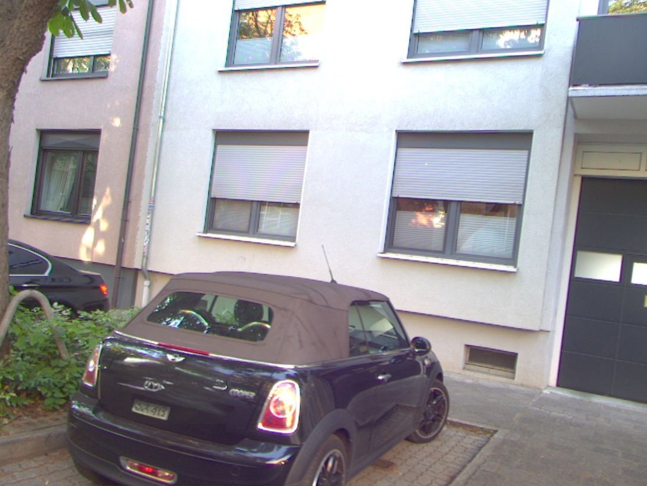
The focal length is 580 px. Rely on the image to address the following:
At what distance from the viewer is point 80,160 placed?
15357 mm

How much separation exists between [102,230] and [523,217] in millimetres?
8442

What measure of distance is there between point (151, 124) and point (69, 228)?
2.97 meters

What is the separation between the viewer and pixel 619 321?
8018mm

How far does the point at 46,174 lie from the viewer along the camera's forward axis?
45.4ft

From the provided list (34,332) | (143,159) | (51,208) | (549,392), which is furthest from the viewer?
(51,208)

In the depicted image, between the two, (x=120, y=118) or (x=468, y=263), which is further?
(x=120, y=118)

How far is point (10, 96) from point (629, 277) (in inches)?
305

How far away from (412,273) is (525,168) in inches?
87.6

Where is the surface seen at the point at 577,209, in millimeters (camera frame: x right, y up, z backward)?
(3731, 465, -8347)

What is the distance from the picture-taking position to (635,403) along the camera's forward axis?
768cm

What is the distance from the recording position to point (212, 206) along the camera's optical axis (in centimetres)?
1106

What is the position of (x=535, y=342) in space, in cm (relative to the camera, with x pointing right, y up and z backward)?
(302, -135, -800)

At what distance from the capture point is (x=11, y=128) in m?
4.44

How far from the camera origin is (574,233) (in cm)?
835

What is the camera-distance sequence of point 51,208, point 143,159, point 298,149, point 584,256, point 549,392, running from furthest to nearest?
point 51,208
point 143,159
point 298,149
point 584,256
point 549,392

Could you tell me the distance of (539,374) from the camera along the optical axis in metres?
7.92

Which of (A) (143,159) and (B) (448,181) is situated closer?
(B) (448,181)

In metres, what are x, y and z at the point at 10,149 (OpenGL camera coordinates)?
(-2.35, 0.67, -4.48)

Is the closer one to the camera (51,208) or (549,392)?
(549,392)

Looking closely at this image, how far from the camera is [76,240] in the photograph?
41.2ft

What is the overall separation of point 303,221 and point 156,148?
3.76 meters

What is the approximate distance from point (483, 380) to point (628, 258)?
2.64 meters
